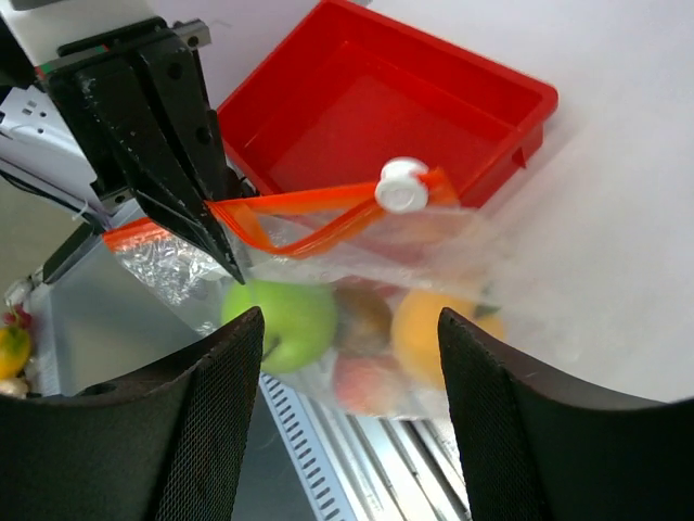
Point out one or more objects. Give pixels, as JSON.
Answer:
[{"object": "green apple", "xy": [284, 320]}, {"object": "white slider", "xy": [402, 185]}, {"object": "yellow-orange fruit", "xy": [434, 332]}, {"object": "peach", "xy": [363, 382]}, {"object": "small brown fruit", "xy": [363, 315]}, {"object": "zipper", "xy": [315, 206]}]

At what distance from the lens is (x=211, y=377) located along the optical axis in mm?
70

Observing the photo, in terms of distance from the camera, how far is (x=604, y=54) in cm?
50.0

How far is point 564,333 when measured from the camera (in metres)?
0.41

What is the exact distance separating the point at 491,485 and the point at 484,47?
0.63 m

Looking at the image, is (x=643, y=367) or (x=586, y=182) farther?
(x=586, y=182)

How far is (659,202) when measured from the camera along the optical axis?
413mm

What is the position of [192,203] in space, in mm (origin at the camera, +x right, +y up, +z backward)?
(-87, 32, -231)

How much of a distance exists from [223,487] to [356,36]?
0.70 meters

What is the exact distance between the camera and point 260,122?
0.69 m

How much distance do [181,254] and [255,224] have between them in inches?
4.07

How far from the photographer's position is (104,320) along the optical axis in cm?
65.7

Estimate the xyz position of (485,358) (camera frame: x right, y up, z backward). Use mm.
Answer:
(27, -19, -85)

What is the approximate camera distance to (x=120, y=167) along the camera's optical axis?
0.759 feet

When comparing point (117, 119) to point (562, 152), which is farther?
point (562, 152)

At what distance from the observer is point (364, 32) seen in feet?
2.05

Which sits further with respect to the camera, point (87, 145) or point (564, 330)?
point (564, 330)

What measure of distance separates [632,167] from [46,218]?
0.89 m
